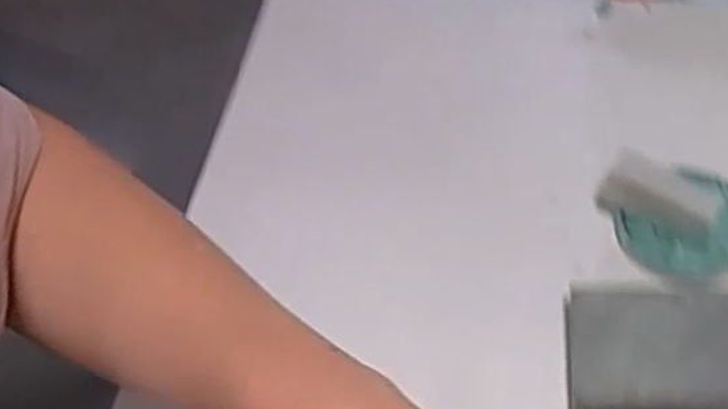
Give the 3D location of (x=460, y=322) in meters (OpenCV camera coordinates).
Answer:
(0.086, 0.101, 0.743)

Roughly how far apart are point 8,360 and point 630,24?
157.1cm

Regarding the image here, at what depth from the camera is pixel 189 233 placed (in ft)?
1.250

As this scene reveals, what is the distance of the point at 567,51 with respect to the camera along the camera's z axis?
655mm

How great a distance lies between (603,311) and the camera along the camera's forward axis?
0.459 m

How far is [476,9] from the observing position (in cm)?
70.8

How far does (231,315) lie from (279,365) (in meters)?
0.029

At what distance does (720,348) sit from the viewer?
0.431 meters

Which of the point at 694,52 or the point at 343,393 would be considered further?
the point at 694,52

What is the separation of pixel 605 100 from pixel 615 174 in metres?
0.146

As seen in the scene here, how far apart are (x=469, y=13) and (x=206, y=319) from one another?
17.47 inches

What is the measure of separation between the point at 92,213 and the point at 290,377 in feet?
0.348

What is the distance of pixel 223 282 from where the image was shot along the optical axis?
14.37 inches

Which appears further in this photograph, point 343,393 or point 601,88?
point 601,88

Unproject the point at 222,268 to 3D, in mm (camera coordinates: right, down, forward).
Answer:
(-57, 26, 372)

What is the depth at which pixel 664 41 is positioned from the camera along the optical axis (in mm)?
621

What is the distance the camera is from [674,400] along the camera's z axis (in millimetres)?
432

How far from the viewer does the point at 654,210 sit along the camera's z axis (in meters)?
0.489

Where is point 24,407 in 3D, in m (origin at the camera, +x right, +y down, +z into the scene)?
(-0.657, 0.392, 1.834)

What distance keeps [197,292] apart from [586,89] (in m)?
0.387
